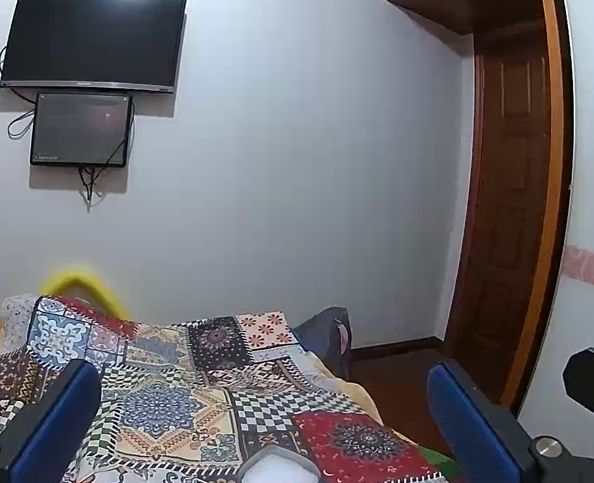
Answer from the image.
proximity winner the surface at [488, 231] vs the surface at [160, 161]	the surface at [160, 161]
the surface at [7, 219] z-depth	4 ft
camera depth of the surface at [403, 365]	7 ft
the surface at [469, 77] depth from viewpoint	7 ft
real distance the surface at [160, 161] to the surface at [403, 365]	6 ft
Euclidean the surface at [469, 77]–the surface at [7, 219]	8 ft
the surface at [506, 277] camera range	6 ft
